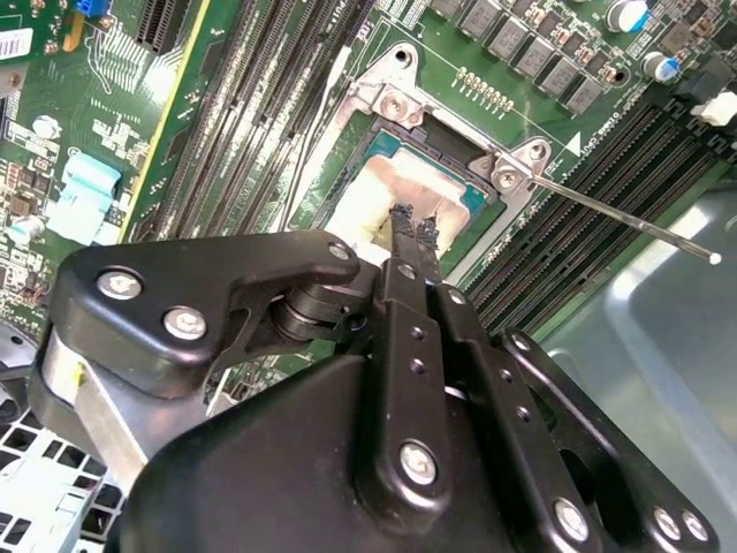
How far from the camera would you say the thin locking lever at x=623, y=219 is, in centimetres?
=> 11.7 cm
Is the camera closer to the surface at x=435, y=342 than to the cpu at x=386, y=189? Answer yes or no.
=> yes
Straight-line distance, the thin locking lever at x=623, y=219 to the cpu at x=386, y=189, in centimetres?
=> 7.4 cm
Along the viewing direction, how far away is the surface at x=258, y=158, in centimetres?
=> 15.9 cm
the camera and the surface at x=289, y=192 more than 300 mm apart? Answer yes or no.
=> no
